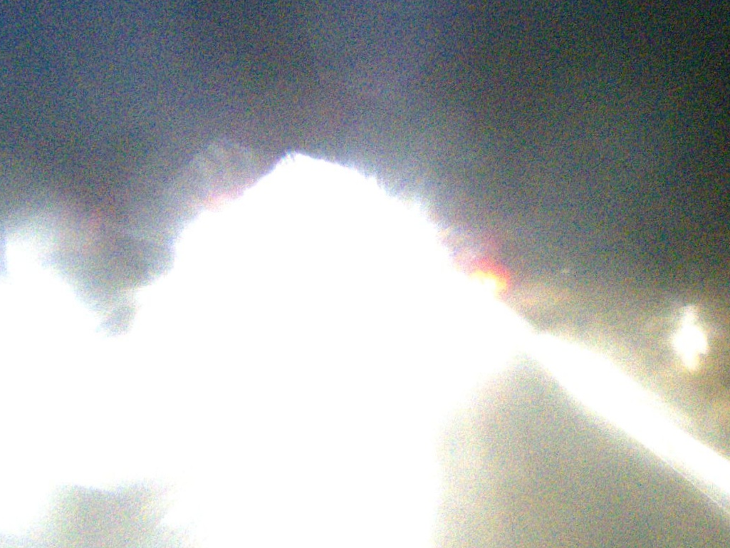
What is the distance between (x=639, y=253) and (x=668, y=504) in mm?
23122

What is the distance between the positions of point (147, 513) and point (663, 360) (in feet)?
22.9

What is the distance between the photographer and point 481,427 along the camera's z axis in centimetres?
1095

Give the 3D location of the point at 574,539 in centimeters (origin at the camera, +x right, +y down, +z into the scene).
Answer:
(118, 143, 642)

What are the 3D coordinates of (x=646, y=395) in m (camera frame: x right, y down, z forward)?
(3.10, 1.27, 12.47)

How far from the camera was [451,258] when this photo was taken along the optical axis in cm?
2730

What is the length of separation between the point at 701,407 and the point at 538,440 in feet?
6.00

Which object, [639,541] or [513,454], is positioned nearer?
[639,541]

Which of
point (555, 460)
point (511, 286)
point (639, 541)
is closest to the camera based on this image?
point (639, 541)

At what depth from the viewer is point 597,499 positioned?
24.6 feet

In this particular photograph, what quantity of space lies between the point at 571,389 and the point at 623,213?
29.4m

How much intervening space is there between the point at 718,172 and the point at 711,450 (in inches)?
765

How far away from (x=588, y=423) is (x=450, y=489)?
12.1ft

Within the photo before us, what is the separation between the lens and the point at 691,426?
408 inches

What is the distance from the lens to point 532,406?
12132 mm

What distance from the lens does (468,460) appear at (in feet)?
29.1

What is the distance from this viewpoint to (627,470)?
837 centimetres

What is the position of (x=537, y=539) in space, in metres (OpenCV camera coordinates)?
(0.98, 1.44, 6.51)

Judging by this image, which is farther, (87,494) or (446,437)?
(446,437)

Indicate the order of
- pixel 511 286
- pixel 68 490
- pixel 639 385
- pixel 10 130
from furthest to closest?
pixel 10 130 → pixel 511 286 → pixel 639 385 → pixel 68 490

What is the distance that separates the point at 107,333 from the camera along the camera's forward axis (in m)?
8.70

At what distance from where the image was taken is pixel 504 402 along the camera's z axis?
12.9 m

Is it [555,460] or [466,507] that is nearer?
[466,507]
